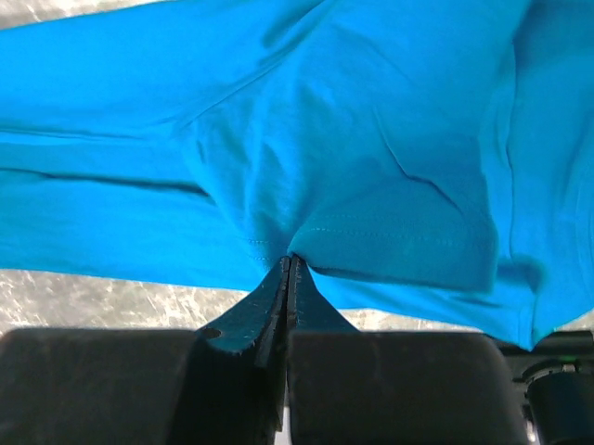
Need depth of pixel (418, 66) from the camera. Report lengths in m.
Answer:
The camera is 0.187 meters from pixel (418, 66).
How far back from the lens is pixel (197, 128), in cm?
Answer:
Looks like 25.0 centimeters.
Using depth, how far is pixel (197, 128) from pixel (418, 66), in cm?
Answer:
Looks like 14.8 centimeters.
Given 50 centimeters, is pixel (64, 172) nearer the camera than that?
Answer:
yep
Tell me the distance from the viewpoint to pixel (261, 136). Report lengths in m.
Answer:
It's about 0.233 meters away.
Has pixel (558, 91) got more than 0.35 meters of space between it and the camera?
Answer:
nope
